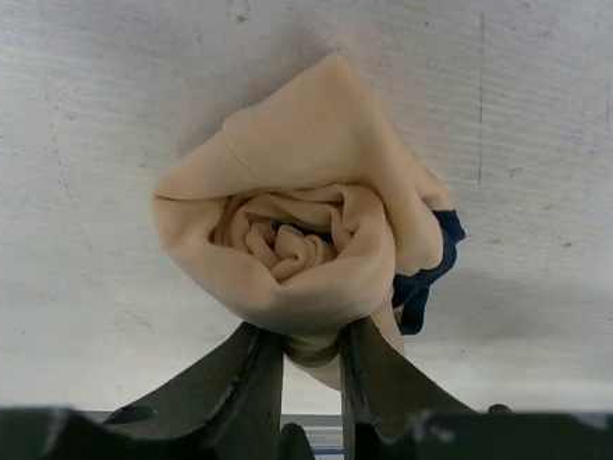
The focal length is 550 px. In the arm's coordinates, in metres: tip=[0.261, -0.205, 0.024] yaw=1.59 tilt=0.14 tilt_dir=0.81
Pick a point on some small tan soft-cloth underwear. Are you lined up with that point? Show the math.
Small tan soft-cloth underwear: pixel (296, 213)
Spot straight below the gripper: (315, 303)
Gap right in the picture ~ -0.002 m
Gap up in the picture ~ 0.039 m
Picture right, in the arm's axes = (cos(yaw), sin(yaw)) = (cos(1.59), sin(1.59)) = (-0.019, 1.000)
Picture up, in the arm's axes = (-sin(yaw), cos(yaw)) = (-1.000, -0.019)
Move = gap right * picture right + gap up * picture up = -0.002 * (-0.019, 1.000) + 0.039 * (-1.000, -0.019) = (-0.039, -0.003) m
Target = tip + move = (0.261, -0.205) + (-0.039, -0.003) = (0.222, -0.208) m
Distance to move = sqrt((-0.039)**2 + (-0.003)**2) = 0.039 m
Lined up (within 0.02 m)? 0.039 >= 0.02, so no
